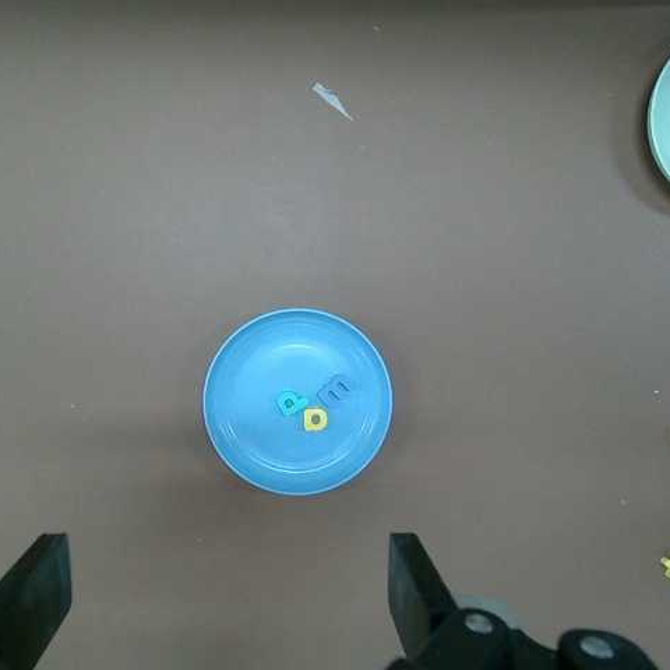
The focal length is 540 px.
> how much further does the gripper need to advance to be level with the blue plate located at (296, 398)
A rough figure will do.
Approximately 41 centimetres
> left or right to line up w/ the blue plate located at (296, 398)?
Right
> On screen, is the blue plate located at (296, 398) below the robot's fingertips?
No
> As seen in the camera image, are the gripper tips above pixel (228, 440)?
No
